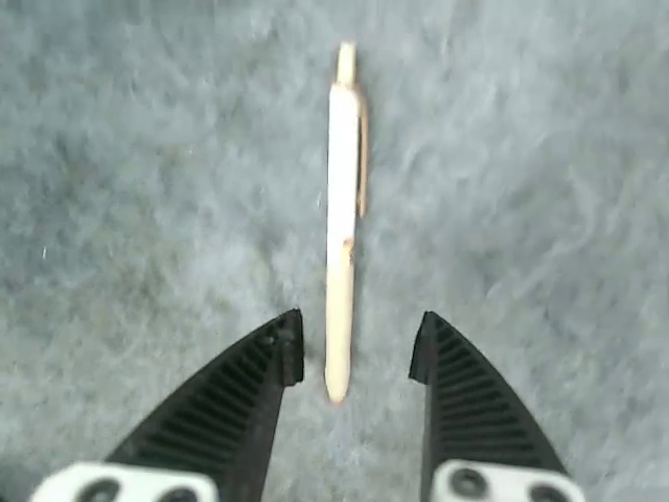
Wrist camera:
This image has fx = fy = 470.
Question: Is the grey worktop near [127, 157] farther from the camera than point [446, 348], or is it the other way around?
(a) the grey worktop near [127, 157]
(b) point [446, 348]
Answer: a

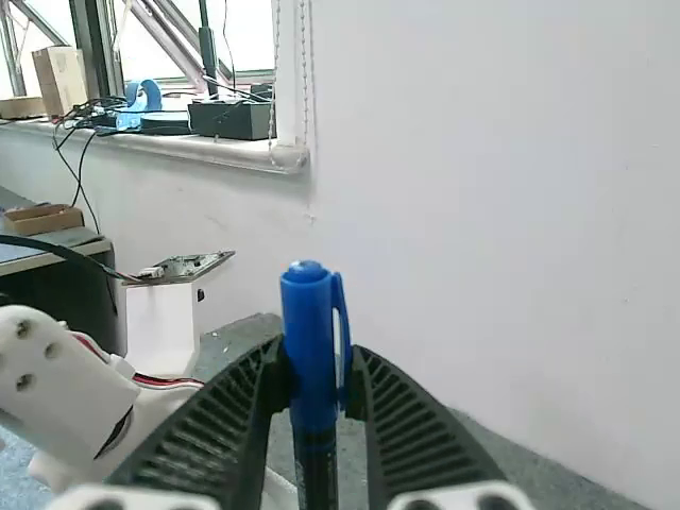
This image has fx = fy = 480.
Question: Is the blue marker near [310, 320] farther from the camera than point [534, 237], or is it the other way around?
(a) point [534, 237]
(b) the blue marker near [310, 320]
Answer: a

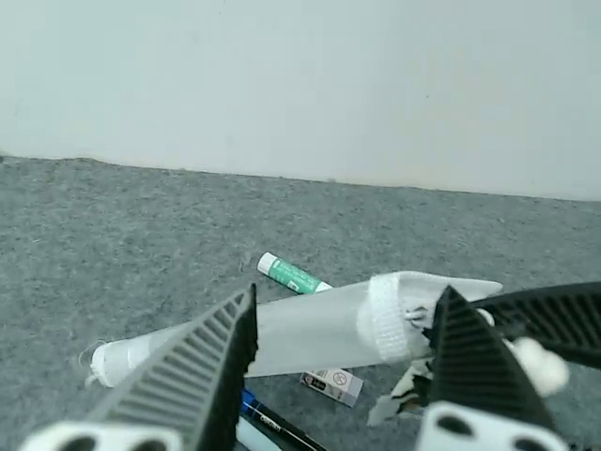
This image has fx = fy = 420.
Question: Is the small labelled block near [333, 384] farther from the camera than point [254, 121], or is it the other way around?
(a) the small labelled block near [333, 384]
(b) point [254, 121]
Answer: b

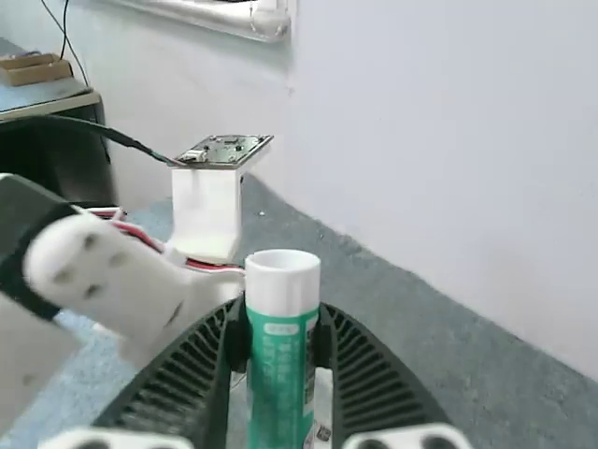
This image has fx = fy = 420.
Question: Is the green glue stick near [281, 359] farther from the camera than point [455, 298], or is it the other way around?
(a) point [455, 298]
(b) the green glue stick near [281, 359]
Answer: a

